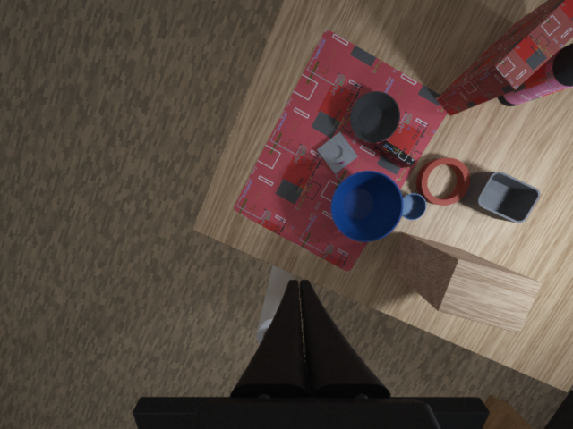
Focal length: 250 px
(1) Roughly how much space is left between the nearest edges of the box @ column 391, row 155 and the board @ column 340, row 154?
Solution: About 0.04 m.
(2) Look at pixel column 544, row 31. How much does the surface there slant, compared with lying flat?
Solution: About 0°.
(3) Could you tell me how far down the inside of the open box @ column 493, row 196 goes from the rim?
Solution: About 0.05 m.
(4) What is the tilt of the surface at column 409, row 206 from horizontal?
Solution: About 0°.
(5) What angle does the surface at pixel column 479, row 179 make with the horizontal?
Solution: About 90°.
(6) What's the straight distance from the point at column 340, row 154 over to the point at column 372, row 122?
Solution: About 0.09 m.
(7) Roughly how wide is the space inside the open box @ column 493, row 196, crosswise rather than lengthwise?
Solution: About 0.07 m.
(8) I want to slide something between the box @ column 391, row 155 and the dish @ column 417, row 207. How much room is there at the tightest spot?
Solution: About 0.06 m.
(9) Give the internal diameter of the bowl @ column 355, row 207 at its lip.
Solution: About 0.13 m.
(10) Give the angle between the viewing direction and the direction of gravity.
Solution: About 8°.
